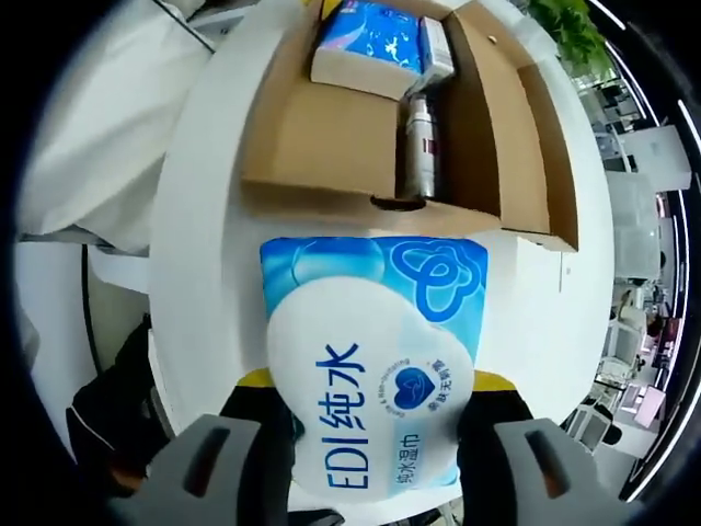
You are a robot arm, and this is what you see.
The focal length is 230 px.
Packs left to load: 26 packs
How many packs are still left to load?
26 packs

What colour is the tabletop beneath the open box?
White

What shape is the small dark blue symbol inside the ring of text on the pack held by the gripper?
It is heart-shaped.

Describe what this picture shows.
A gripper holds a blue and white pack of wet wipes over a white table, next to an open cardboard box with a few packaged items inside.

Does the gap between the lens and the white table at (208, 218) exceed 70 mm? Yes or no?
Yes.

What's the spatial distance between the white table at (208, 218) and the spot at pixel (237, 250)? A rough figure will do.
Around 39 mm.

